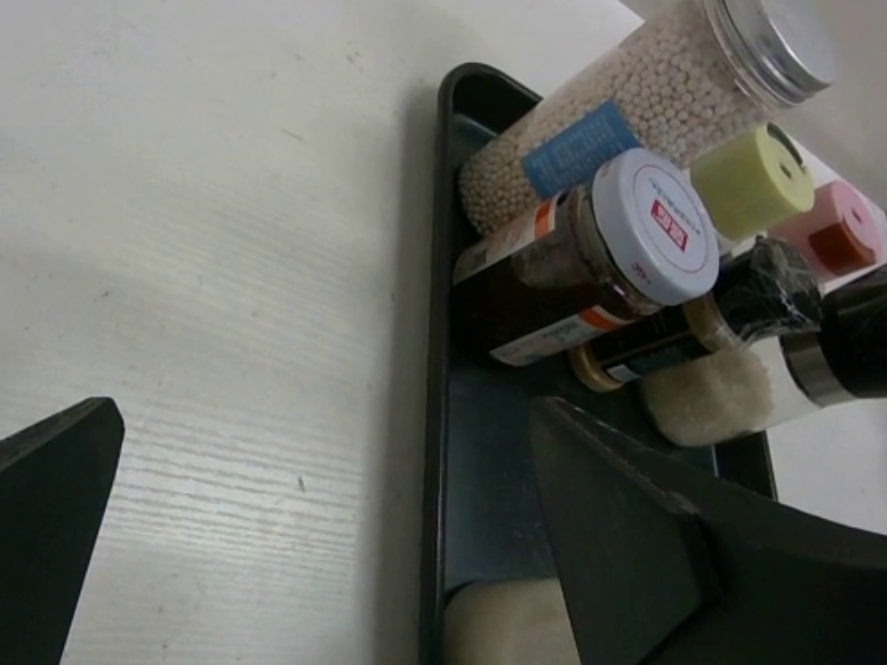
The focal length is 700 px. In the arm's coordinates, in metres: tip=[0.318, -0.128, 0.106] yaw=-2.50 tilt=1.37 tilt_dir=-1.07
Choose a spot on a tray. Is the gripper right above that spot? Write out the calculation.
Tray: at (433, 437)
Where the gripper would land: (160, 496)
Error right in the image ≈ 0.093 m
Error up in the image ≈ 0.029 m
Image right, in the arm's axes = (cos(yaw), sin(yaw)) = (cos(-2.50), sin(-2.50)) = (-0.801, -0.598)
Image up, in the arm's axes = (-sin(yaw), cos(yaw)) = (0.598, -0.801)
Move = error right · image right + error up · image up = 0.093 · (-0.801, -0.598) + 0.029 · (0.598, -0.801) = (-0.057, -0.079) m
Target = tip + move = (0.318, -0.128) + (-0.057, -0.079) = (0.261, -0.207) m
Length of the move = √((-0.057)² + (-0.079)²) = 0.097 m
Lined up (within 0.02 m)? 0.097 ≥ 0.02, so no
